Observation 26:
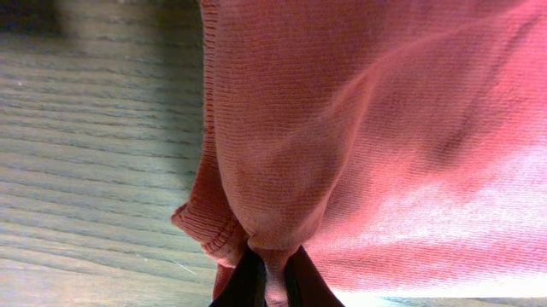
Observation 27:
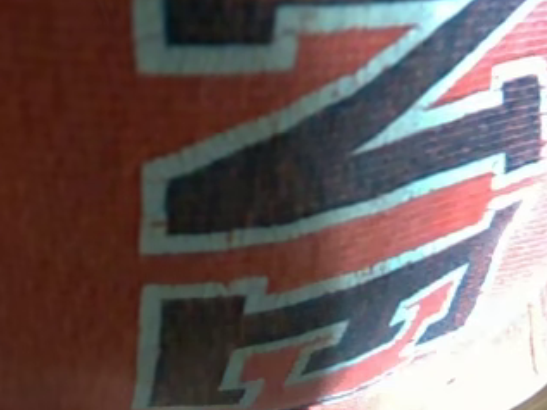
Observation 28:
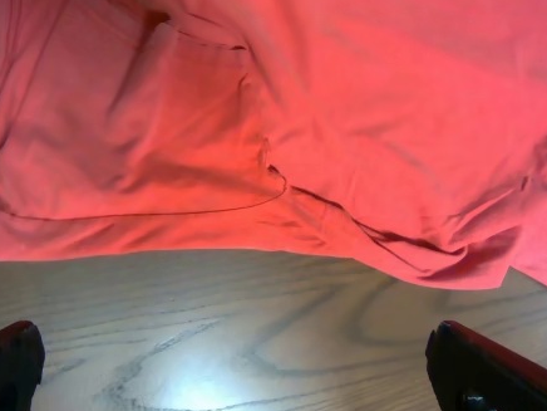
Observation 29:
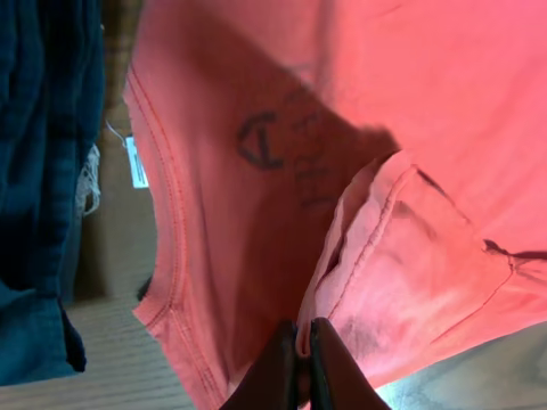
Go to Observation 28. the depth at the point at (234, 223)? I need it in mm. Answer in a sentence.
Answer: I'd say 339 mm.
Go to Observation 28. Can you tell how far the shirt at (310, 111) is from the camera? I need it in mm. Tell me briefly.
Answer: Roughly 364 mm from the viewpoint.
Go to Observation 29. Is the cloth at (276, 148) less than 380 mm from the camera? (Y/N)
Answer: Y
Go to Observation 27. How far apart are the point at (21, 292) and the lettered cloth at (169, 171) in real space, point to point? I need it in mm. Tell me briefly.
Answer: Close to 21 mm.
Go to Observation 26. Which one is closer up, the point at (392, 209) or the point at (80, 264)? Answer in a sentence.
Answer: The point at (392, 209) is closest.
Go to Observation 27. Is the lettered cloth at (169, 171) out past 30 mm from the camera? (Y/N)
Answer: Y
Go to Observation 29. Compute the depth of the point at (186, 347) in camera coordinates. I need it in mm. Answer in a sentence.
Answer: It's roughly 243 mm from the lens.
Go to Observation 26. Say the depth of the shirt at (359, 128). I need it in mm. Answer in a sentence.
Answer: I'd estimate 76 mm.
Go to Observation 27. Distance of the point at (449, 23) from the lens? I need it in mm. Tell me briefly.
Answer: 65 mm from the camera.
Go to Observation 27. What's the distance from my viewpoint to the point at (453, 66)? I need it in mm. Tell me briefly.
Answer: Somewhere near 69 mm.
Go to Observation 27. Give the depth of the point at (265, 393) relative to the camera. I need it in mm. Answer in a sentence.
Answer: I'd estimate 83 mm.
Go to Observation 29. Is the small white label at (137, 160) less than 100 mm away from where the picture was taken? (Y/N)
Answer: N
